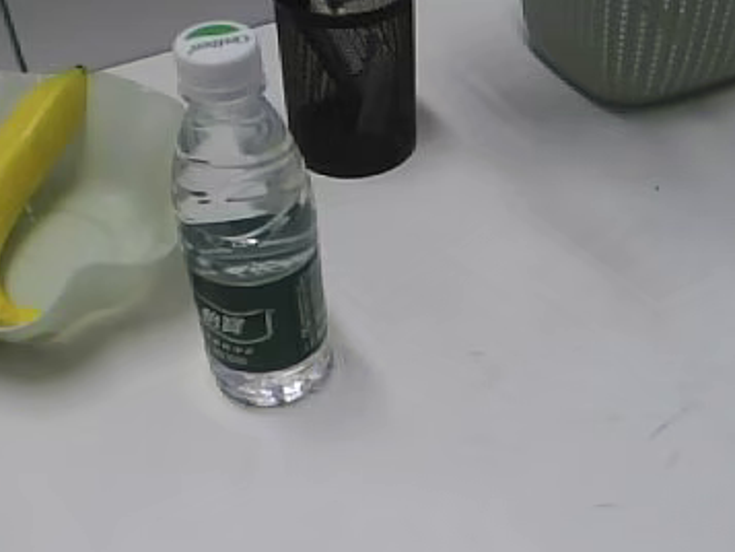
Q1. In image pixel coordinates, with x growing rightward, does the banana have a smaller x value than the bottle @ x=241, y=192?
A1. yes

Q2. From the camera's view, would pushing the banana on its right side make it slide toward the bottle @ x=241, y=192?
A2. no

